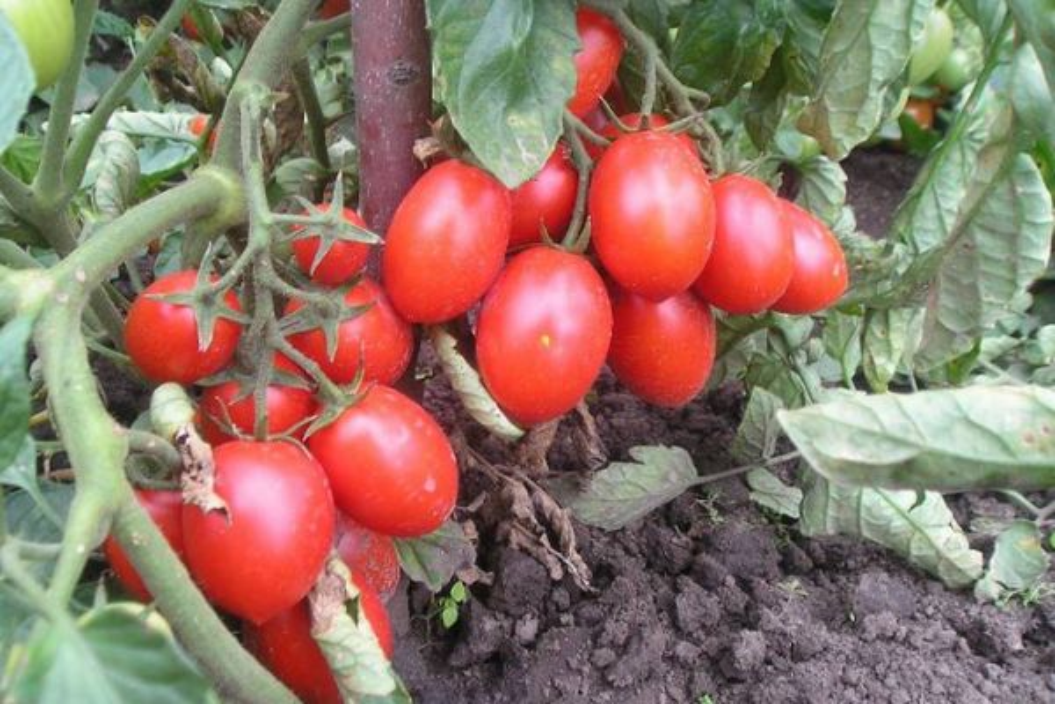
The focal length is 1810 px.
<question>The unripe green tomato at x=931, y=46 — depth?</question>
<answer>That's 41 inches.</answer>
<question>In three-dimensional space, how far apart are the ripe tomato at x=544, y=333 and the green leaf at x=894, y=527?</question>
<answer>Around 9 inches, point to point.</answer>
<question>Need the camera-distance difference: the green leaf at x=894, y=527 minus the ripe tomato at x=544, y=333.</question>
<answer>Depth difference is 7 inches.</answer>
